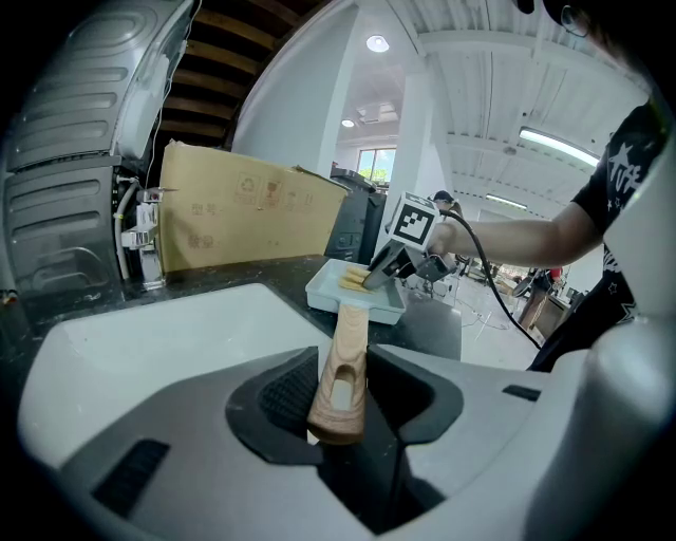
What depth does the camera see the surface at x=477, y=203 at (cm)? about 293.8cm
Which has the lower depth value, the tan scrubbing sponge at x=356, y=280 or the wooden handle at x=343, y=371? the wooden handle
closest to cam between the surface at x=343, y=217 and the surface at x=471, y=339? the surface at x=343, y=217
At what distance from the camera does the surface at x=387, y=256 appear (cm)? about 30.2cm
is the surface at x=463, y=187 closer than 120cm to the camera no
how far away is the surface at x=273, y=281 from the camera in this shot
Measure in cm. about 33.2cm
What's the camera depth reading for the surface at x=260, y=274 (cm)? about 35.2cm
How far do you reckon the tan scrubbing sponge at x=356, y=280 is from the wooden handle at x=343, y=371 (cm)? about 23.7cm
